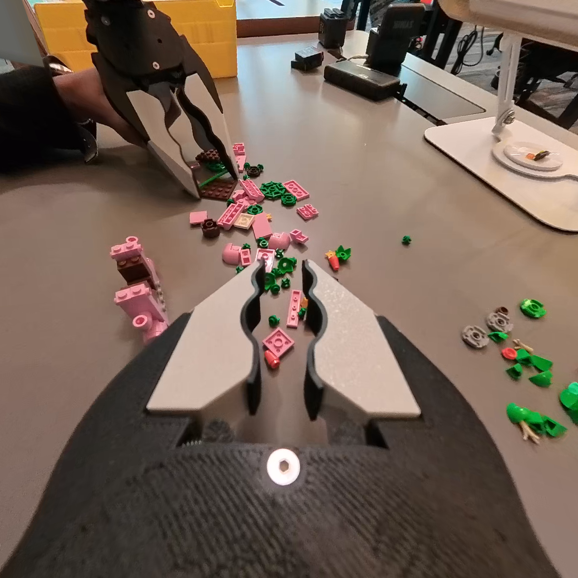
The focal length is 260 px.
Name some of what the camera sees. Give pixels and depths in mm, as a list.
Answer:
- yellow bin (195, 15): 400 mm
- plate (217, 190): 283 mm

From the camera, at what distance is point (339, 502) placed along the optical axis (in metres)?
0.05

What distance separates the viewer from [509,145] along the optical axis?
13.23 inches

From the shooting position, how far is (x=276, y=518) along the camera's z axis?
0.04 meters

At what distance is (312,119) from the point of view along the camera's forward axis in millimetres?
396

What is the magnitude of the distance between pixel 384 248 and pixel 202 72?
25.1 centimetres

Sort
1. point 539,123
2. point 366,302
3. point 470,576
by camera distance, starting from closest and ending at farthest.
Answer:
1. point 470,576
2. point 366,302
3. point 539,123

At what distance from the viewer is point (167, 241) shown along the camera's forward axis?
24.1cm

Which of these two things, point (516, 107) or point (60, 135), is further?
point (516, 107)

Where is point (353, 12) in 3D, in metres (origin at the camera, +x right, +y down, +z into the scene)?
(0.138, -0.599, 0.563)

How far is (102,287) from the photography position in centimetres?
21.0

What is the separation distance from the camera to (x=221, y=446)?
53 millimetres

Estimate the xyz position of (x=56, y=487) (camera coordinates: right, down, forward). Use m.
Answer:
(-0.045, 0.038, 0.050)

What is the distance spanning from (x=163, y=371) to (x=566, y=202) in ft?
1.34

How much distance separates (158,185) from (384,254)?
0.25 meters

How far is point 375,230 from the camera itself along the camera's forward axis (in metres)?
0.26

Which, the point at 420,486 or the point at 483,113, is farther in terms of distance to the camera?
the point at 483,113

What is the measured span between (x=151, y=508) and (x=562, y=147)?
542mm
